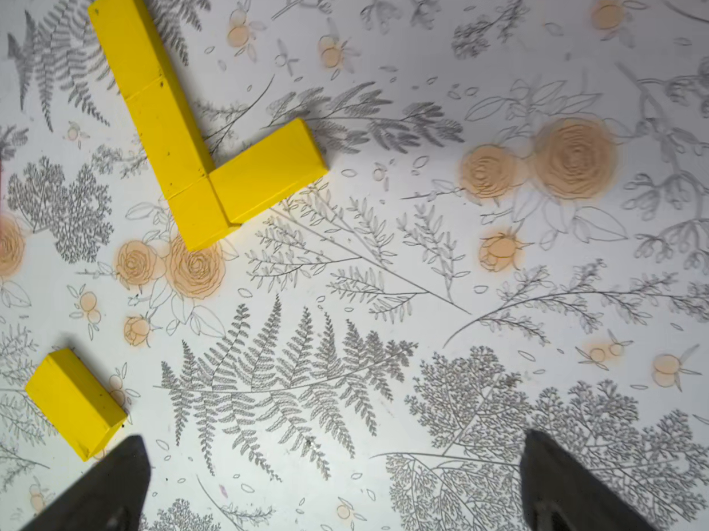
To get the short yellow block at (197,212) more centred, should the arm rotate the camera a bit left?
Yes.

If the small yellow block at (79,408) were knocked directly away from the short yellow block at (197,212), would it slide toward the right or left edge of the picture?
Left.

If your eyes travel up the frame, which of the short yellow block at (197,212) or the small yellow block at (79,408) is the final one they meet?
The short yellow block.

